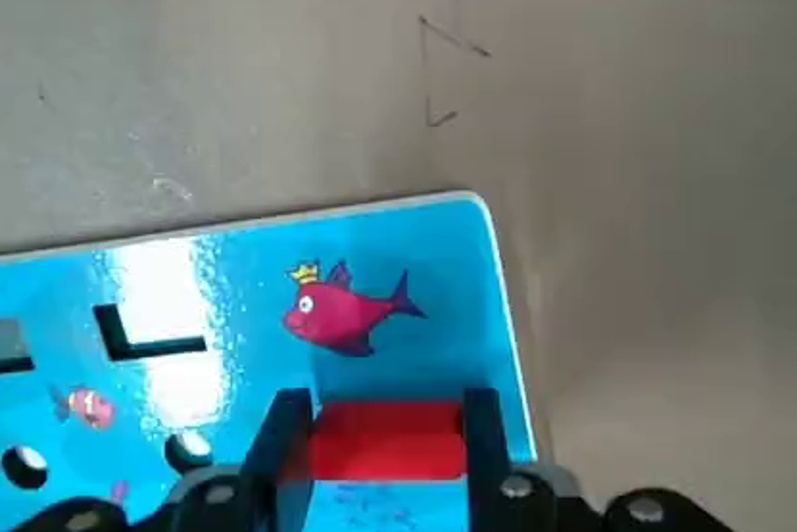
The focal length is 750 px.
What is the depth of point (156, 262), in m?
0.164
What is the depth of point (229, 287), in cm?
16.3
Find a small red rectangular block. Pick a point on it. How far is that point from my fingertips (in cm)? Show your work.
Where the fingertips would meet: pixel (391, 421), depth ~ 15.6 cm
Small red rectangular block: pixel (363, 440), depth ~ 15.0 cm
Ahead = object depth - fingertip depth = 15.0 - 15.6 = -0.6 cm
Right of the fingertips ~ -0.5 cm
Down from the fingertips ~ 0.2 cm
Distance = sqrt(ahead**2 + right**2 + down**2) = sqrt((-0.6)**2 + (-0.5)**2 + 0.2**2) = 0.8 cm
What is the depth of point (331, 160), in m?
0.157
